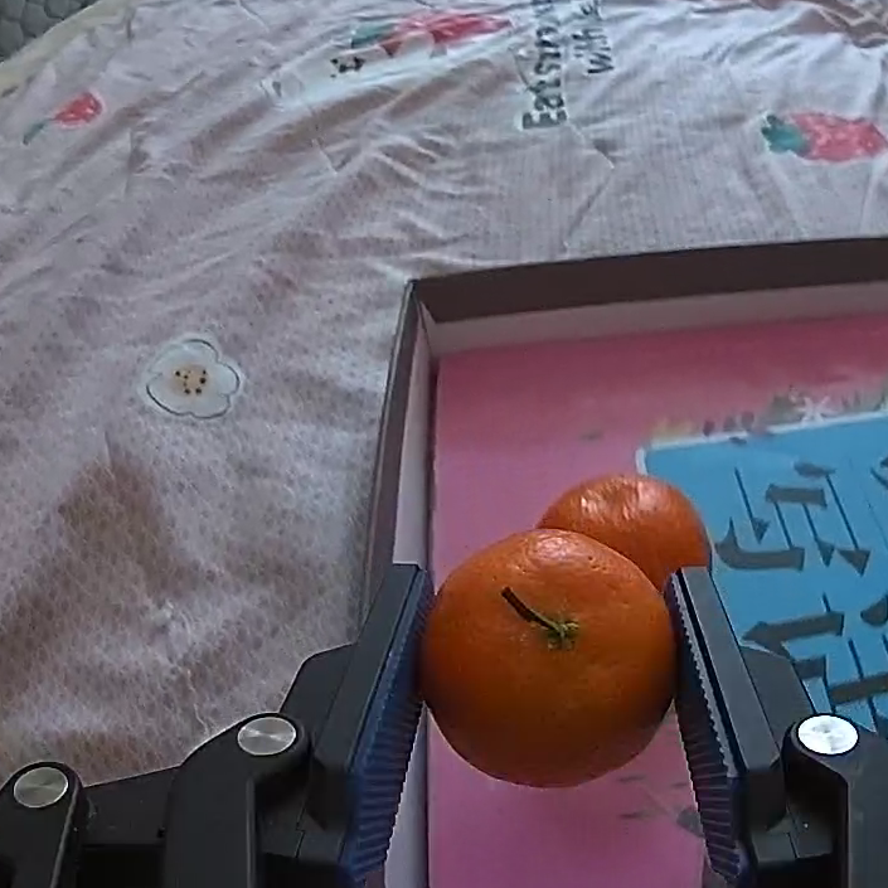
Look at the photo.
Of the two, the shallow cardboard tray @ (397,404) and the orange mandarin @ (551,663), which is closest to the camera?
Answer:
The orange mandarin, by the look of it.
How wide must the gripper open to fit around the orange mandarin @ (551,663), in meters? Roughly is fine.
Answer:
Approximately 0.03 m.
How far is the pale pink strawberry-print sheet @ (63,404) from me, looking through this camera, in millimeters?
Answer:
About 223 mm.
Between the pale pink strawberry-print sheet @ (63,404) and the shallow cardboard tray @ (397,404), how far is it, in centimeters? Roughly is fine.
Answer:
Straight line: 13 cm.
